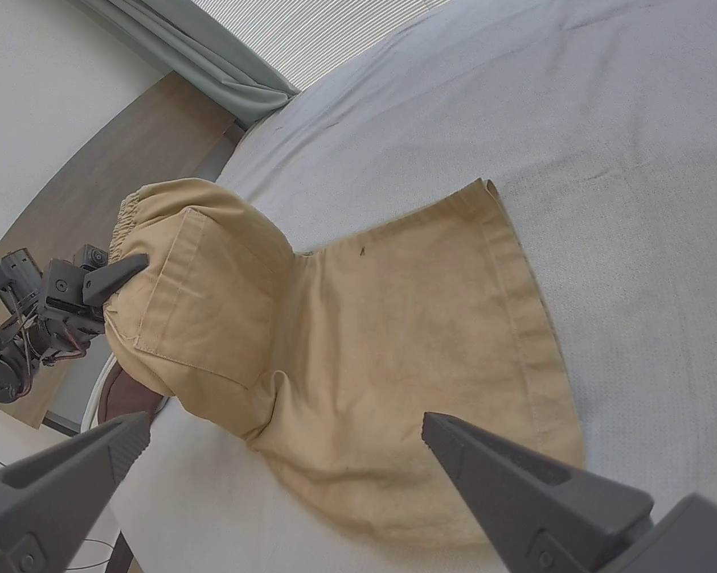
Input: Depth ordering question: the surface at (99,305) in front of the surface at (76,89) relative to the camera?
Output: Yes
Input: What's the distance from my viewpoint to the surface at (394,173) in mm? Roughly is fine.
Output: ~365 mm
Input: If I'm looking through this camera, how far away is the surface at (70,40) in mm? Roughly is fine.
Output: ~590 mm
